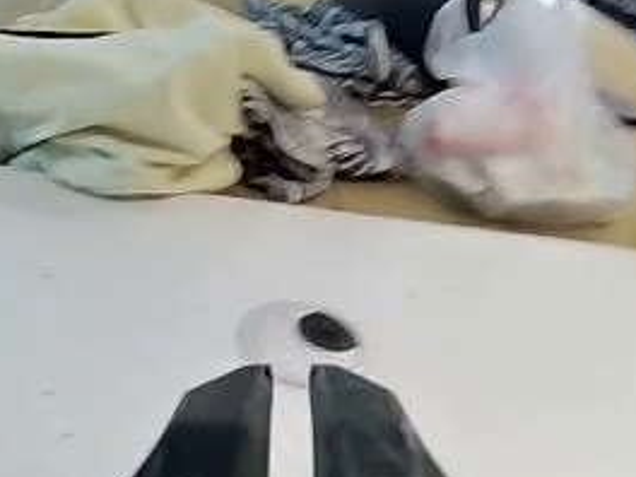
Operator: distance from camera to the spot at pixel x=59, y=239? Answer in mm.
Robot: I'd say 322 mm.
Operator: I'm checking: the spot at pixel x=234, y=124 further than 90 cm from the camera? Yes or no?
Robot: No
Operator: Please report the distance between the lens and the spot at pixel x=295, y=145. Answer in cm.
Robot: Somewhere near 44.3 cm.
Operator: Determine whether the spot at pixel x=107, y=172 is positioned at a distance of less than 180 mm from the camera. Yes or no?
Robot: No
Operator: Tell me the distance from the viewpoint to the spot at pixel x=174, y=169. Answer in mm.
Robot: The depth is 390 mm.
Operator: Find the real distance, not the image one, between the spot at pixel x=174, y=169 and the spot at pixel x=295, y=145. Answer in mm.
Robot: Roughly 84 mm.
